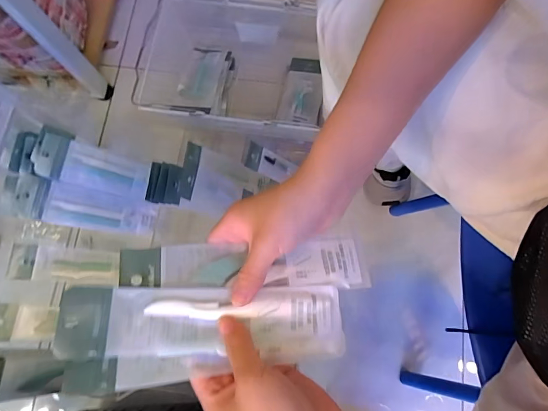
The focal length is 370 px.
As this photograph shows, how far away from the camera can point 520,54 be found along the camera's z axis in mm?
303

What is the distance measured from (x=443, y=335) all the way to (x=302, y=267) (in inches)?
21.02

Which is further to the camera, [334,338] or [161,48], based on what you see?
[161,48]

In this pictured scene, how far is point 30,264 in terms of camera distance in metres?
0.538

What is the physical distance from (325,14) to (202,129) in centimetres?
47.8

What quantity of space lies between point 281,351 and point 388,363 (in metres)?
0.494

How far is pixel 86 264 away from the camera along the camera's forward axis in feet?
1.850

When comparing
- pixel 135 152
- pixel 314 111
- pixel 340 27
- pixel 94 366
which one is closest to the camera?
pixel 94 366

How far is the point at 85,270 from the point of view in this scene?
1.847ft

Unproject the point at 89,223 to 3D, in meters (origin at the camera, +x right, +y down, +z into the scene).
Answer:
(-0.260, 0.025, 0.543)

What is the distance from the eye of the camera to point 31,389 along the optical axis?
1.564 feet

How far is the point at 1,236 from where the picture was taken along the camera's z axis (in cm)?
77.4

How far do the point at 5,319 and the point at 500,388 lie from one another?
613 millimetres

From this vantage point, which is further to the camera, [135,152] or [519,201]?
[135,152]

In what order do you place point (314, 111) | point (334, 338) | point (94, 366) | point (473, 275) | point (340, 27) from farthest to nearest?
point (314, 111) > point (473, 275) > point (340, 27) > point (334, 338) > point (94, 366)

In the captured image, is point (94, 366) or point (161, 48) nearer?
point (94, 366)

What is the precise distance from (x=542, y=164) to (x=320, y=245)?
22.9 cm

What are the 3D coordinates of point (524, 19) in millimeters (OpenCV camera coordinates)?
(218, -161, 301)

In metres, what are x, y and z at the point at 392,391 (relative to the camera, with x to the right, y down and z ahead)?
(0.223, 0.348, 0.669)

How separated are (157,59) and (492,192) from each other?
2.436ft

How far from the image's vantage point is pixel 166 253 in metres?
0.291

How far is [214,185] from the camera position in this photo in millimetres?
616

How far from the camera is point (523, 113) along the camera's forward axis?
0.315 meters
